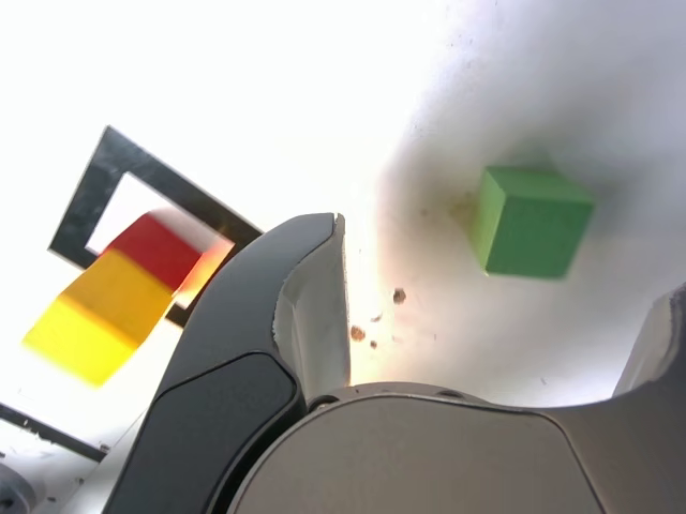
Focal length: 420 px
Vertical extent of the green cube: 42 millimeters
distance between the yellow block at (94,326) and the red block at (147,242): 59 millimeters
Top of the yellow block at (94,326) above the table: 82 millimeters
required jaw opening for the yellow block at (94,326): 38 millimeters
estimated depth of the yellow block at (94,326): 177 millimeters
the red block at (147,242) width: 39 millimeters
